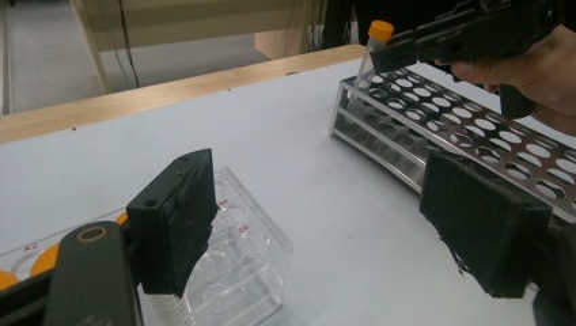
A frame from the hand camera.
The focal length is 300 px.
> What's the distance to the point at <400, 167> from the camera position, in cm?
30 cm.
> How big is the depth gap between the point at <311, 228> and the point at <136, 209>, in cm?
20 cm.
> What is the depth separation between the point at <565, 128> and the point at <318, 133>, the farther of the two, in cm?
12 cm.
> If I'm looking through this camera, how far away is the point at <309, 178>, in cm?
31 cm.
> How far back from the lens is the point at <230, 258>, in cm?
16 cm.
